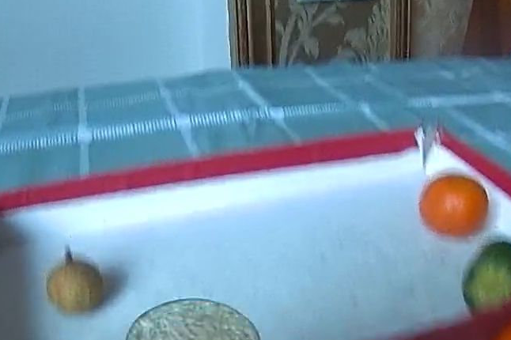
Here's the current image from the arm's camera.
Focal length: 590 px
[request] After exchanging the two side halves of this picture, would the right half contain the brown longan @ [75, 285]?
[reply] Yes
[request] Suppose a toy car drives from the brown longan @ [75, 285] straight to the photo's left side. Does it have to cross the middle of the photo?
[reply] No
